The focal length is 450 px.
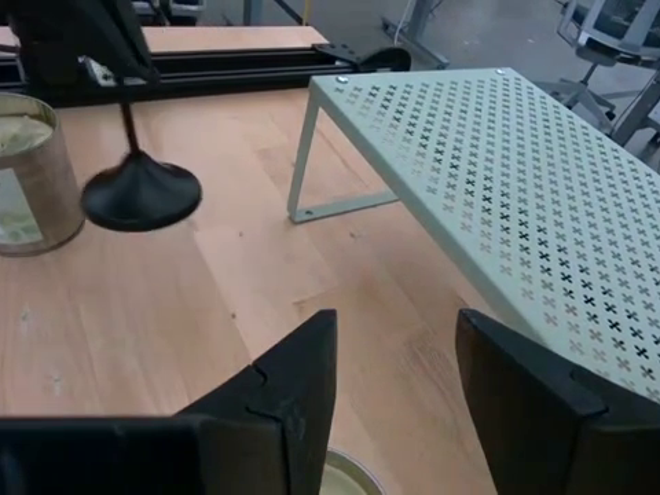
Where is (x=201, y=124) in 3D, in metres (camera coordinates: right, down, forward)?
(-0.136, -0.131, 0.483)

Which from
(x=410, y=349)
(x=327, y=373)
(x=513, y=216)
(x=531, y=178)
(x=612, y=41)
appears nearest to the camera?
(x=327, y=373)

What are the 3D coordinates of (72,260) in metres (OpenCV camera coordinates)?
(-0.190, 0.010, 0.338)

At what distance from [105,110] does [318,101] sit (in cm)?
27.4

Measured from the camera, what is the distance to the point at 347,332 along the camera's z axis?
33.6 cm

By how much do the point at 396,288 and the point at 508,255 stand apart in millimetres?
157

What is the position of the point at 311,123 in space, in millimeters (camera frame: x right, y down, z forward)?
(-13, -93, 335)

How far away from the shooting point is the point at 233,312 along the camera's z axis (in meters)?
0.331

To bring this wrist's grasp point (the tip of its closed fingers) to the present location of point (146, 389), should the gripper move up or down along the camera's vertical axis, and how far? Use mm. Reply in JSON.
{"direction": "down", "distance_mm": 69}

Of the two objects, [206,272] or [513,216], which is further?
[206,272]

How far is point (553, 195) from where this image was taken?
0.884 ft

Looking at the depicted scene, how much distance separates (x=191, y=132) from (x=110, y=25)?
0.265m

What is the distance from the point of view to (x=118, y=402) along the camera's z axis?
0.897 ft

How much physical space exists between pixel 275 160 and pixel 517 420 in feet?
1.375

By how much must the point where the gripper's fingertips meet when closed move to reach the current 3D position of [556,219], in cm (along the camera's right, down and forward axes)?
(11.6, -3.6, 14.5)

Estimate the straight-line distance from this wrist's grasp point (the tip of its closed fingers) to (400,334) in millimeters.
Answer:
242

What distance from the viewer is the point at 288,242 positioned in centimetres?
38.9

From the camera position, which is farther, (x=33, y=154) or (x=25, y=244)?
(x=25, y=244)

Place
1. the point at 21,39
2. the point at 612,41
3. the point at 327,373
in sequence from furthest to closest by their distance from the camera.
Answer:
the point at 612,41, the point at 21,39, the point at 327,373

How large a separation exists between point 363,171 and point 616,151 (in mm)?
237

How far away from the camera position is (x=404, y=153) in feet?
0.891

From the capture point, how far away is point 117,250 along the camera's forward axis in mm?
351

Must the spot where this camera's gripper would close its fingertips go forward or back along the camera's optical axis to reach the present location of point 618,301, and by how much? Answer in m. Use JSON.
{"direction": "forward", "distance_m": 0.103}

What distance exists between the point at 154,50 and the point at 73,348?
393 millimetres

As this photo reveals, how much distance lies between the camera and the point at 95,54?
0.711ft

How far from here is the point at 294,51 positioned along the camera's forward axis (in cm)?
60.7

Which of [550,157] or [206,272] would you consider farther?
[206,272]
